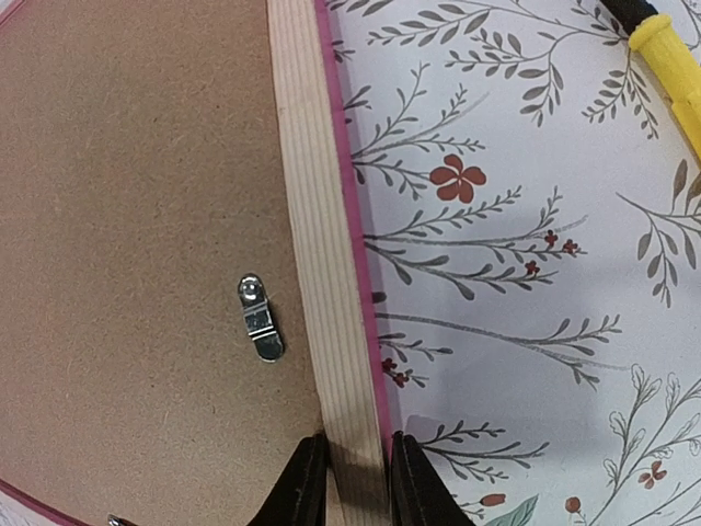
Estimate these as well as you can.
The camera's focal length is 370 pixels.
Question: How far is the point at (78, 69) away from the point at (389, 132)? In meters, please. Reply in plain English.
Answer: In the real scene, the point at (78, 69) and the point at (389, 132) are separated by 0.130 m, point to point.

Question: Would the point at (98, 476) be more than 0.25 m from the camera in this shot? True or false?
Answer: False.

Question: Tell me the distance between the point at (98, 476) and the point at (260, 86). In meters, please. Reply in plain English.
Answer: The distance separating the point at (98, 476) and the point at (260, 86) is roughly 0.163 m.

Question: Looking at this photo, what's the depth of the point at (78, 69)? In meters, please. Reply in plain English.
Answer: From the look of it, the point at (78, 69) is 0.110 m from the camera.

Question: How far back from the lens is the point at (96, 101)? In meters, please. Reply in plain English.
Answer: The photo places the point at (96, 101) at a depth of 0.108 m.

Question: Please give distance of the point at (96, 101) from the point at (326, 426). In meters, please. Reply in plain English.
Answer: The straight-line distance between the point at (96, 101) and the point at (326, 426) is 0.136 m.

